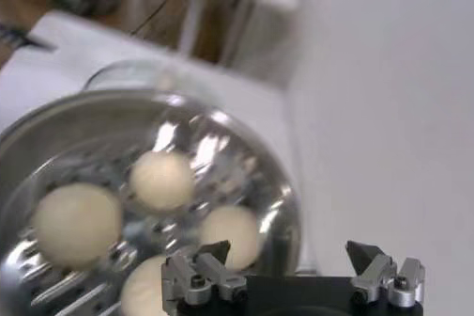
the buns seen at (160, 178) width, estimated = 7.2 centimeters
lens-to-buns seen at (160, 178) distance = 34.7 centimeters
